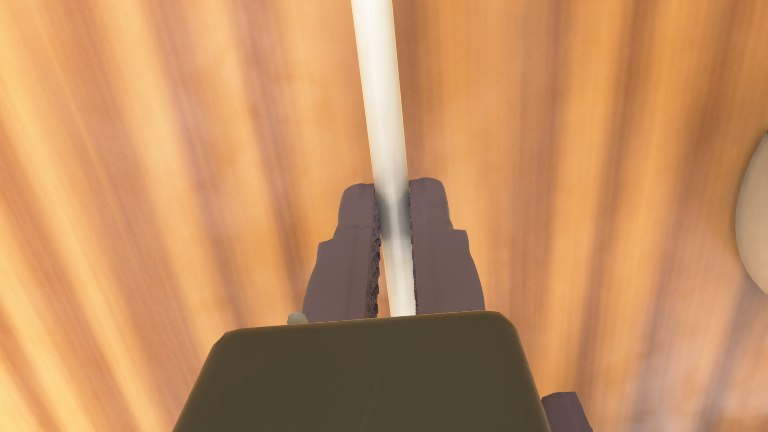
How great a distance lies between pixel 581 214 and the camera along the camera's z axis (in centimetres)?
25.0

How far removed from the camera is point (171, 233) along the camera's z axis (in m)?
0.259

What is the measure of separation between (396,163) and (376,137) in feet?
0.033

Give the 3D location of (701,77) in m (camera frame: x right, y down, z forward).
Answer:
(0.140, -0.061, 0.218)

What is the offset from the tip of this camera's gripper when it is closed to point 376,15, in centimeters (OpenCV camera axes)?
(-0.6, -4.9, -3.7)

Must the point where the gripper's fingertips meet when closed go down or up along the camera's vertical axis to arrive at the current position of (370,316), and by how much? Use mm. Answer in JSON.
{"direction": "down", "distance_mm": 27}

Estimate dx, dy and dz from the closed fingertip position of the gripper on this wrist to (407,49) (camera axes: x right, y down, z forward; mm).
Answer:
(7, -68, 46)

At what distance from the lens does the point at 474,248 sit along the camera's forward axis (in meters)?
0.260

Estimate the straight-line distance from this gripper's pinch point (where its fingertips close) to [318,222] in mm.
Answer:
94

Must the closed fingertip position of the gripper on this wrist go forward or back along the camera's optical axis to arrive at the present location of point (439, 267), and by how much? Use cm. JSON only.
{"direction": "back", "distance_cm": 5.5}

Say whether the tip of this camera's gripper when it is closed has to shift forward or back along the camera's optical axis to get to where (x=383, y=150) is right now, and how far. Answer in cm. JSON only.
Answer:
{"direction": "back", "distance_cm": 2.0}

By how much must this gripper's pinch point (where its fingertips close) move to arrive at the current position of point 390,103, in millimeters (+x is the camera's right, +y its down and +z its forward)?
(-2, -28, -26)

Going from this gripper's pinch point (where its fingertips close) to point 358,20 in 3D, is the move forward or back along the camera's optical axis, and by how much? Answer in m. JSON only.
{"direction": "back", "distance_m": 0.035}

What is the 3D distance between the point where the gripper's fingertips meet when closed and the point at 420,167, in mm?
75

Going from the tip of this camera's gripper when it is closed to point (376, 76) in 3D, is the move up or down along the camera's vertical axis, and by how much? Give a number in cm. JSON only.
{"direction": "up", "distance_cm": 3.5}

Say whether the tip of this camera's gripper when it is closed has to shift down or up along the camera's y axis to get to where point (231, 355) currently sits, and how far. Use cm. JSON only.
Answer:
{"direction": "down", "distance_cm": 1.8}

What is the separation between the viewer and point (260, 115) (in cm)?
22.9

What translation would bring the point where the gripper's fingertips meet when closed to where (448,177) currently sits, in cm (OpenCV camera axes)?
(2.8, -1.4, 7.3)

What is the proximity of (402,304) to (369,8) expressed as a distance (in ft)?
0.318
